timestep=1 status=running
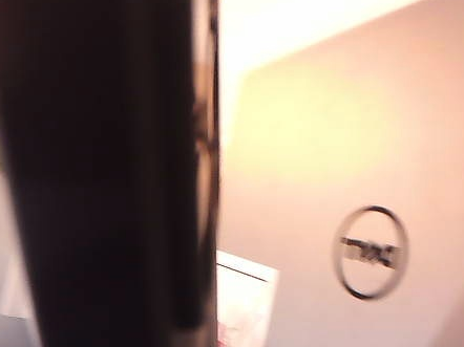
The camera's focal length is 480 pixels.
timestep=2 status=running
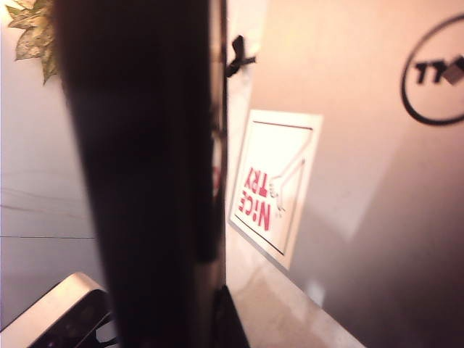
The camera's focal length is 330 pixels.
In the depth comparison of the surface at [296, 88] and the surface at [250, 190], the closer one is the surface at [296, 88].
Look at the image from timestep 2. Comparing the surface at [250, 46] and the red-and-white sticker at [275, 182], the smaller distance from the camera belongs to the red-and-white sticker at [275, 182].
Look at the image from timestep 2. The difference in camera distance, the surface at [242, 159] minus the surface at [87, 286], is 3.5 in.
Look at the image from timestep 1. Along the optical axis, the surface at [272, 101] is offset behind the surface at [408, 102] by 4.1 in.
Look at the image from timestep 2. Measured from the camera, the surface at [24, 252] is 38.7 in away.
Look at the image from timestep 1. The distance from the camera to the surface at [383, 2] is 10.4 in.
